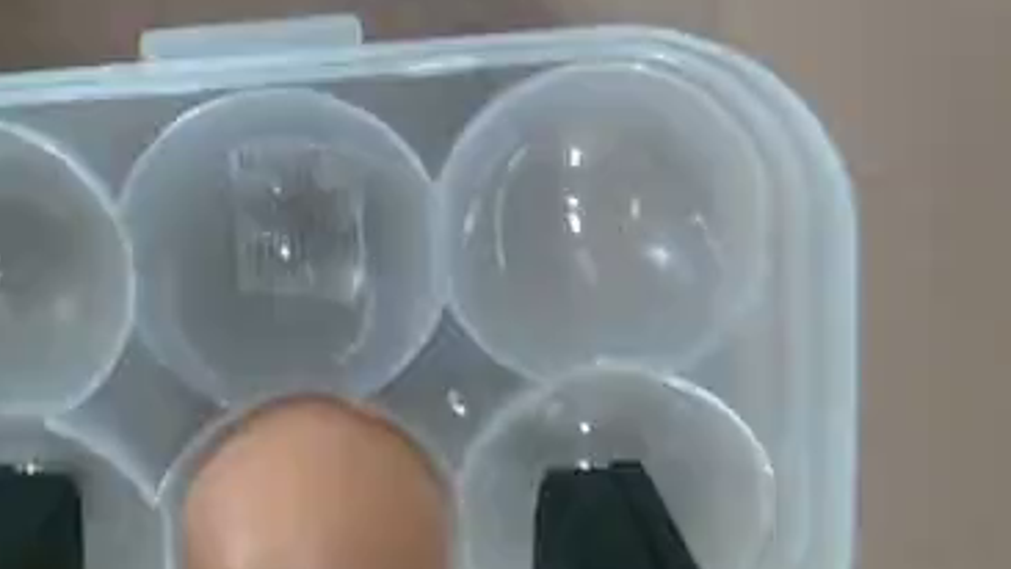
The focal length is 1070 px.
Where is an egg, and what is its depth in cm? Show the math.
Pixel: (316, 509)
Edges: (183, 563), (448, 563)
Span in pixels = 448 - 183 = 265 px
Actual span ≈ 3.9 cm
Depth = focal length · actual span / span in pixels = 1070 · 3.9 / 265 = 15.7 cm
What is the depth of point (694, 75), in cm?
14.8
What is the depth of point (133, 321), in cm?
16.7
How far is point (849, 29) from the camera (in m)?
0.180
